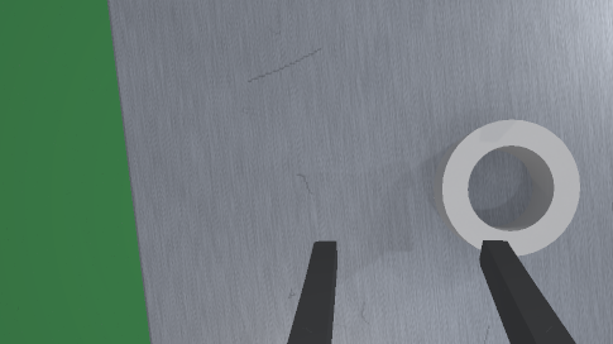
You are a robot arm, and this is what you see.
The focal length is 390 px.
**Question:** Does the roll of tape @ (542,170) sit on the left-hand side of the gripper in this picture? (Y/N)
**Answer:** N.

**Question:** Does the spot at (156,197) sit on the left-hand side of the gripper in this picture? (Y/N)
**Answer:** Y.

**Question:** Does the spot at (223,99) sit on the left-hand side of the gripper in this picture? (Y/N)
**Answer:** Y.

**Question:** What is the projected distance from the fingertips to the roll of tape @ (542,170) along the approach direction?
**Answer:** 5.2 centimeters from the fingertips.

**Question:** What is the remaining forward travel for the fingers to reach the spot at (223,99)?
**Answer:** 8.0 centimeters or so.

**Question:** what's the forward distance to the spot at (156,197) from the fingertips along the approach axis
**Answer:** Something like 6.1 centimeters.

